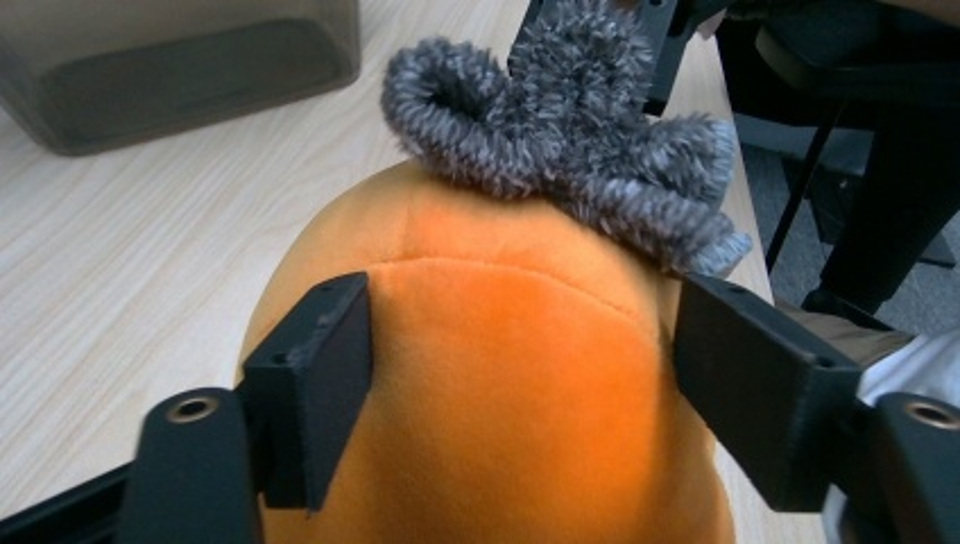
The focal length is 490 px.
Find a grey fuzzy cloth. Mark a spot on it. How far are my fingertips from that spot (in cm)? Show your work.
Where the fingertips would meet: pixel (521, 304), depth ≈ 11.4 cm
Grey fuzzy cloth: pixel (542, 130), depth ≈ 10.6 cm
Forward = object depth − fingertip depth = 10.6 − 11.4 = -0.8 cm
Right of the fingertips ≈ 0.4 cm
Down from the fingertips ≈ -3.8 cm
Distance = √(forward² + right² + down²) = √((-0.8)² + 0.4² + (-3.8)²) = 3.9 cm
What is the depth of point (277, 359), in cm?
6.6
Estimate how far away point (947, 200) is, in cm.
37.9
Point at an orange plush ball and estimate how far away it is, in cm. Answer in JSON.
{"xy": [530, 438], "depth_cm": 8.4}
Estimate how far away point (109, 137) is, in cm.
27.9
